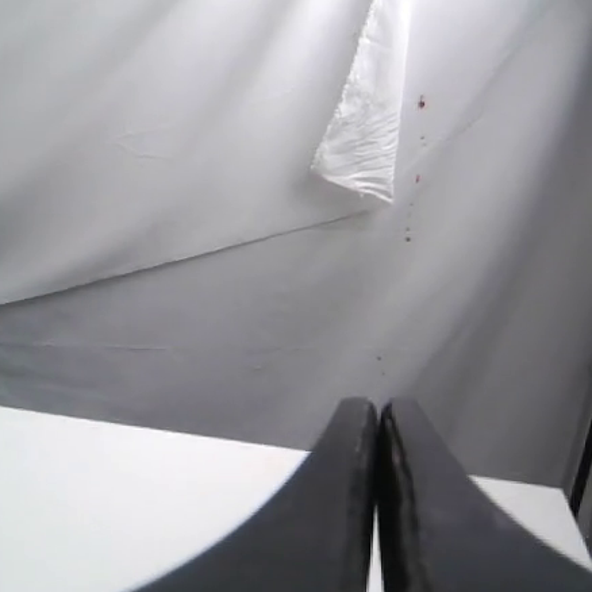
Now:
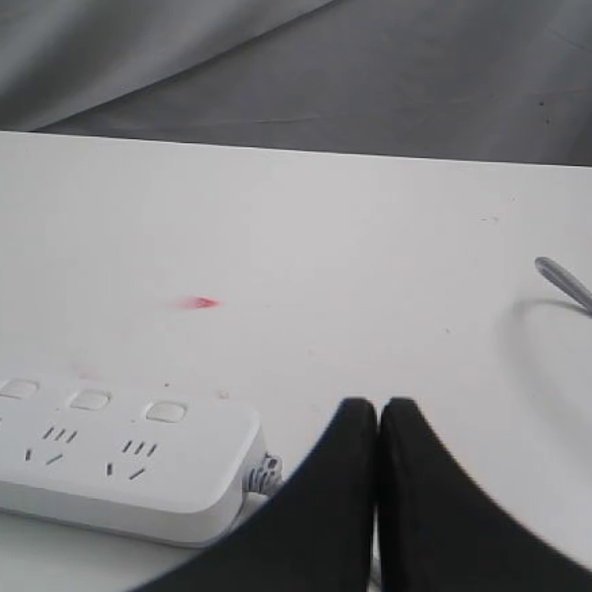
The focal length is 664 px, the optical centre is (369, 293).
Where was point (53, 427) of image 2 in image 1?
out of view
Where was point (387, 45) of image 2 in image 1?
[246, 295]
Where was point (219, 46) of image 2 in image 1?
[84, 277]
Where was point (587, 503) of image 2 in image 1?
out of view
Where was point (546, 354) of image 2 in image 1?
out of view
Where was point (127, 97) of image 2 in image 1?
out of view
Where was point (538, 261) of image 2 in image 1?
hidden
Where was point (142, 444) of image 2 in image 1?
out of view
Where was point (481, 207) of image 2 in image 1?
hidden
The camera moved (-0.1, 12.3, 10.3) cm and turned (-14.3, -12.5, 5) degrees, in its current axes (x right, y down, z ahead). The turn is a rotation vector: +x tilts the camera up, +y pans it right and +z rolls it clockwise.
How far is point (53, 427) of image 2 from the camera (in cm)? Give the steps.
Match in image 1: out of view, so can't triangulate
Estimated depth ≈ 32.9 cm
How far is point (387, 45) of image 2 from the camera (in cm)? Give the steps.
Match in image 1: (246, 295)
Lens distortion: small
With the camera's turn undone = (246, 295) rotated by (14.3, 12.5, -5) degrees = (385, 131)
Shift in y = 131 − 45 = 86 px
Pixels from centre = 131 − 293 = -162 px
Depth = (focal length × move down − pixels from centre × move ahead) / shift = (664 × 12.3 − (-162) × 10.3) / 86 = (8167.2 − (-1668.6)) / 86 = 9835.8 / 86 = 114.4 cm
